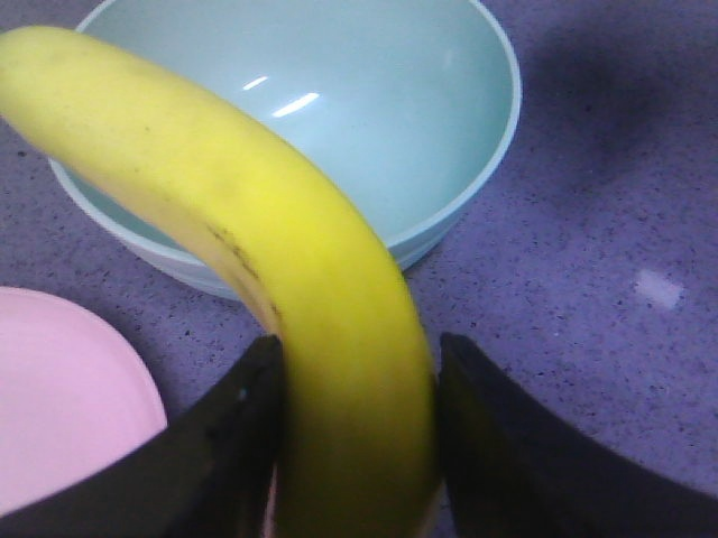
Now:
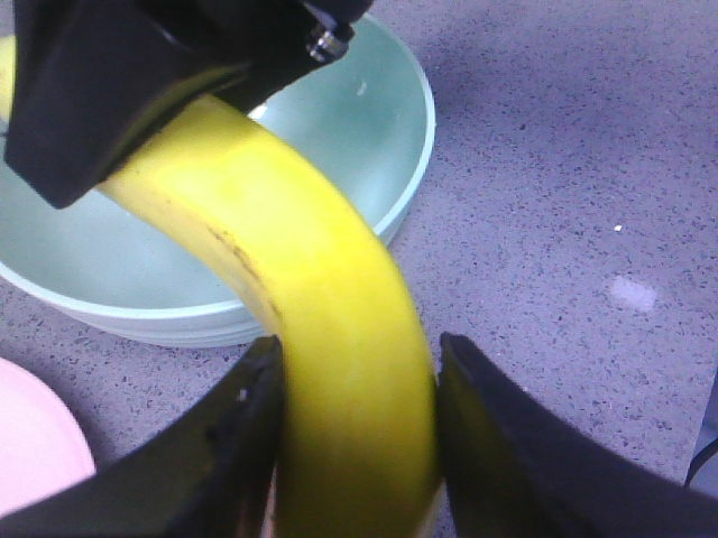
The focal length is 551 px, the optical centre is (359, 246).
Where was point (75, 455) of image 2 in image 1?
[146, 403]
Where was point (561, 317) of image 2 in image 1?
[621, 302]
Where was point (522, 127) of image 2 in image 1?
[587, 108]
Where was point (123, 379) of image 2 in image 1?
[187, 333]
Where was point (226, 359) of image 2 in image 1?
hidden
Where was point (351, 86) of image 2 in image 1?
[422, 56]
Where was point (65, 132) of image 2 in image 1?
moved
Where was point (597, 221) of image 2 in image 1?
[662, 208]
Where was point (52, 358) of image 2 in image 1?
[117, 307]
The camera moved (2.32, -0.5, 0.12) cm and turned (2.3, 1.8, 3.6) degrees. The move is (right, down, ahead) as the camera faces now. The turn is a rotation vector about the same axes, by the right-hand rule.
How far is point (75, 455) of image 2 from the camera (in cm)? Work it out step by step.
In image 1: (146, 403)
Lens distortion: small
Corrected for the turn = (146, 403) rotated by (-2.3, -1.8, -3.6) degrees = (134, 443)
Parallax in x = 134 - 75 = 59 px
Pixels from centre = 134 - 359 = -225 px
Depth = (focal length * move right - pixels from centre * move ahead) / parallax = (551 * 2.32 - (-225) * 0.12) / 59 = (1278.32 - (-27)) / 59 = 1305.32 / 59 = 22.1 cm
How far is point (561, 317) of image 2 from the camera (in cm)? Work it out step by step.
In image 1: (621, 302)
Lens distortion: small
Corrected for the turn = (621, 302) rotated by (-2.3, -1.8, -3.6) degrees = (605, 308)
Parallax in x = 605 - 561 = 44 px
Pixels from centre = 605 - 359 = 246 px
Depth = (focal length * move right - pixels from centre * move ahead) / parallax = (551 * 2.32 - 246 * 0.12) / 44 = (1278.32 - 29.52) / 44 = 1248.8 / 44 = 28.4 cm
